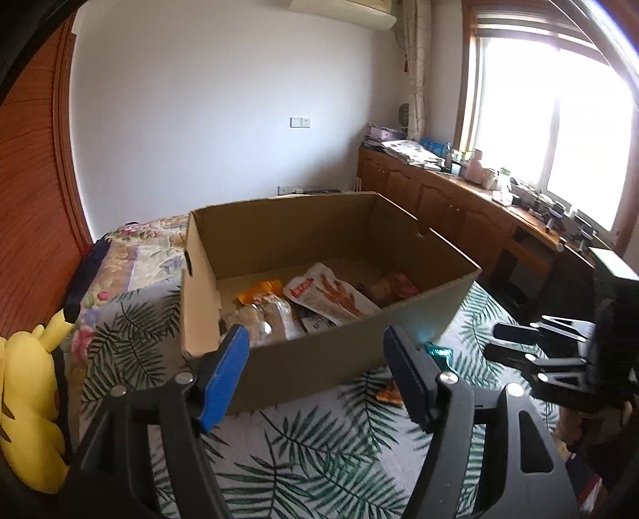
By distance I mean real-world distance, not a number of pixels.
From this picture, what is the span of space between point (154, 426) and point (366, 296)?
324 millimetres

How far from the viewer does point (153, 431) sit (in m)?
0.17

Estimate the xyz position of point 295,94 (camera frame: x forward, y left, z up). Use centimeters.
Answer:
(159.1, 17.8, 135.4)

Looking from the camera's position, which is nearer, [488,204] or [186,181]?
[488,204]

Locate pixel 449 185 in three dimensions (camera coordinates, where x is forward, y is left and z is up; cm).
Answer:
(129.4, -81.2, 49.0)

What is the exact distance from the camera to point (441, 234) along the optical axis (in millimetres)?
1463

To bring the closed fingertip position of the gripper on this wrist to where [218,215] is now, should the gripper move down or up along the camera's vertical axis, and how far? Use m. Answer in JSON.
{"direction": "up", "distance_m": 0.104}

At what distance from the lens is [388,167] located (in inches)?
70.86

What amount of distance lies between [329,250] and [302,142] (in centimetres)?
176.7

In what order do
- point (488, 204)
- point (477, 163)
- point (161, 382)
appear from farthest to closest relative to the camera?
point (477, 163)
point (488, 204)
point (161, 382)

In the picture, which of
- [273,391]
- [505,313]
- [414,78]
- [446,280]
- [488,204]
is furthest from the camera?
[414,78]

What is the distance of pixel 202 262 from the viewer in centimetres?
29.2

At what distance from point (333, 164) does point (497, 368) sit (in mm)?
2136

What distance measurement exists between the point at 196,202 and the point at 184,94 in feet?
2.99

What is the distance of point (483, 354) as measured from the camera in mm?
172

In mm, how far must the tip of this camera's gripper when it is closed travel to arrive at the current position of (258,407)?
150

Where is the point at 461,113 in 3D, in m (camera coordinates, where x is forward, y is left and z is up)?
(1.351, -1.085, 1.146)

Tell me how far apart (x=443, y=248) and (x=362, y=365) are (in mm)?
180

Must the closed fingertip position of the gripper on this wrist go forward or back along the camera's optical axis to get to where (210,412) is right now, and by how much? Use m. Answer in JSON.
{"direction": "back", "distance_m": 0.067}

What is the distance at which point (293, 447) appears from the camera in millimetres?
186

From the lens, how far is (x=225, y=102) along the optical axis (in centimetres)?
143.2

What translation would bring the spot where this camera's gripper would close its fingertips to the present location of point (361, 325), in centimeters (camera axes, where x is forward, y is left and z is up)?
(4.8, -3.3, -1.1)

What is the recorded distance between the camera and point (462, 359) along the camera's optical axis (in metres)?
0.28

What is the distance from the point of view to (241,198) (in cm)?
196.3

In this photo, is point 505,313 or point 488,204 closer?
point 505,313

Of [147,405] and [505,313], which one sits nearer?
[147,405]

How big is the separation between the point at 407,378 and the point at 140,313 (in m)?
0.37
